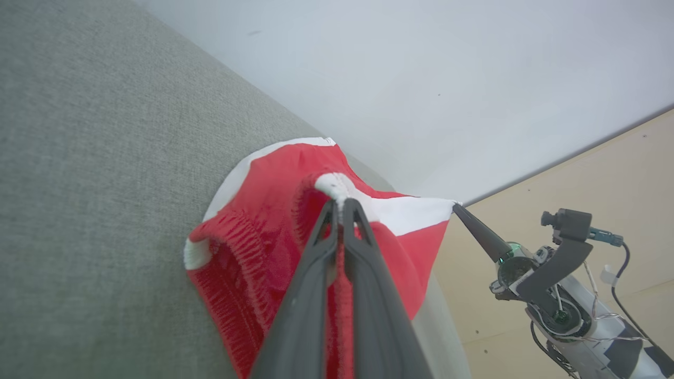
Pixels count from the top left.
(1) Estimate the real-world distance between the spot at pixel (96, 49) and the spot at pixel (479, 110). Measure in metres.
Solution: Around 0.783 m
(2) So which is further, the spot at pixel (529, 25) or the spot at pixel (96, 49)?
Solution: The spot at pixel (529, 25)
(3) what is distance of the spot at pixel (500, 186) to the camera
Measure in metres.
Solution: Around 1.075 m
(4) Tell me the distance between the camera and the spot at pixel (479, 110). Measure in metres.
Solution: Around 0.698 m
